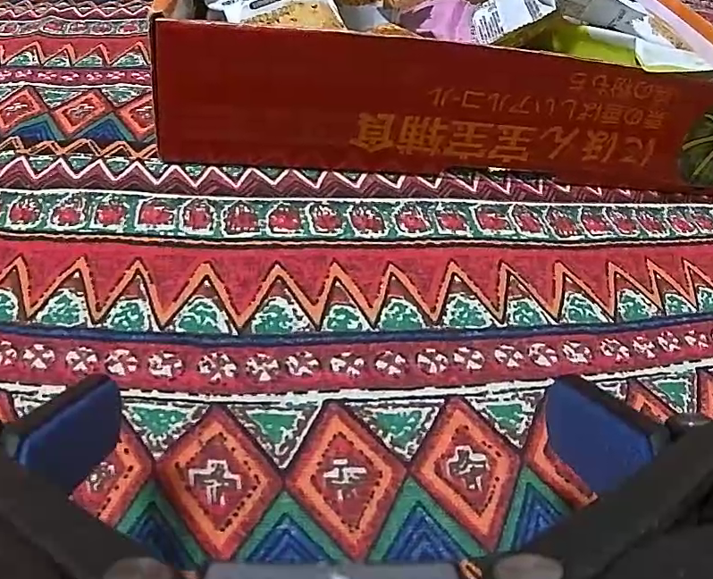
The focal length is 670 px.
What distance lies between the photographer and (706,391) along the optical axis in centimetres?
22.5

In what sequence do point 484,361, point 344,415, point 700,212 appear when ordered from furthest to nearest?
point 700,212 → point 484,361 → point 344,415

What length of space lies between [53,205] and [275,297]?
4.17 inches

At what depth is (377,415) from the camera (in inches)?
8.05

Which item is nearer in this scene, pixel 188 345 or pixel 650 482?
pixel 650 482

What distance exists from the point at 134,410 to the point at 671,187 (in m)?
0.29

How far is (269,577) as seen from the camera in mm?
63

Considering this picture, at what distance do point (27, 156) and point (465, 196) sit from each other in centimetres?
20.5

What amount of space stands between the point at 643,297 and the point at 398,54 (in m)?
0.14

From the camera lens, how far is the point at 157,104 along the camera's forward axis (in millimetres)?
269

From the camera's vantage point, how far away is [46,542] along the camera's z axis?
65 mm

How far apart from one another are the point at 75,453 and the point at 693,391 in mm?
209

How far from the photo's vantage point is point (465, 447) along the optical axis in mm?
199

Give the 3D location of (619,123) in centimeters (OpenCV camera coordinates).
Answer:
(12.6, -7.6, 29.4)

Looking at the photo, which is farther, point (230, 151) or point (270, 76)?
point (230, 151)

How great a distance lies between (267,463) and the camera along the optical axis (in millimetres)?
186

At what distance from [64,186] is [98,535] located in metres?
0.23

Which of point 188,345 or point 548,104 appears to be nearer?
point 188,345

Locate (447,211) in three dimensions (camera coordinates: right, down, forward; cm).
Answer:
(4.0, -3.4, 29.0)

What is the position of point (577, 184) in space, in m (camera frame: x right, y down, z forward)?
(0.112, -0.051, 0.323)

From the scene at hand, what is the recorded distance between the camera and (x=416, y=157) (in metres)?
0.30

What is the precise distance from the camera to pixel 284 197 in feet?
0.92

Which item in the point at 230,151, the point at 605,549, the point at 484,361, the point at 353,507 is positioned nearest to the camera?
the point at 605,549
